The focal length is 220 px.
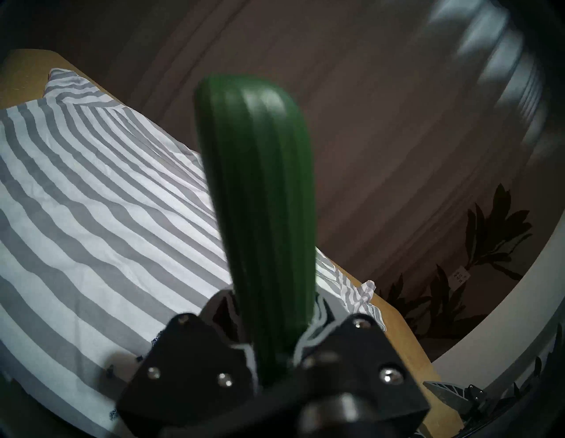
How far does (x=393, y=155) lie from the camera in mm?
1023

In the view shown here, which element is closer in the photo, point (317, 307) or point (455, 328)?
point (317, 307)

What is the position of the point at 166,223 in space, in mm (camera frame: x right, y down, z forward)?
(-117, 6, 215)

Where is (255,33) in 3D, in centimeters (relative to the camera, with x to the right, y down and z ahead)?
(-10.1, -77.4, 80.3)

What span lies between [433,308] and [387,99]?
3.545ft

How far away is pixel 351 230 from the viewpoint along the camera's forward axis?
3.857ft

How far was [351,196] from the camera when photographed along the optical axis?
1.10 m

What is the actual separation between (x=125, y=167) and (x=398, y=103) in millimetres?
1135

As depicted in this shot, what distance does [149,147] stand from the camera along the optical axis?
0.31 m

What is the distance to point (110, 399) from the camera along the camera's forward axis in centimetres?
7.8

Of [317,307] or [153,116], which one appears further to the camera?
[153,116]

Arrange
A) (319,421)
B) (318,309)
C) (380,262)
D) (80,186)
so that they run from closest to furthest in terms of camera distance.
(319,421) < (318,309) < (80,186) < (380,262)

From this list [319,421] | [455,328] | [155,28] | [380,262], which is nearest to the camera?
[319,421]

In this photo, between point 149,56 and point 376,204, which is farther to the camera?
point 376,204

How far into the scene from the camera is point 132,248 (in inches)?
6.41

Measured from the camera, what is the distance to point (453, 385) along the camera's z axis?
0.700 ft

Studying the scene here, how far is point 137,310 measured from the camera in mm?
129

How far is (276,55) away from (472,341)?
52.31 inches

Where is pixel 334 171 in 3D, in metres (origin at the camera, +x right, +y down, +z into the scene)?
(0.276, -0.228, 1.054)

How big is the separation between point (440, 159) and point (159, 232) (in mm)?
1329

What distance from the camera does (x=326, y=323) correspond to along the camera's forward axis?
84 mm

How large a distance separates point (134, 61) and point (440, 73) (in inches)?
56.69

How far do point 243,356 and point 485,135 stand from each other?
1.60 m
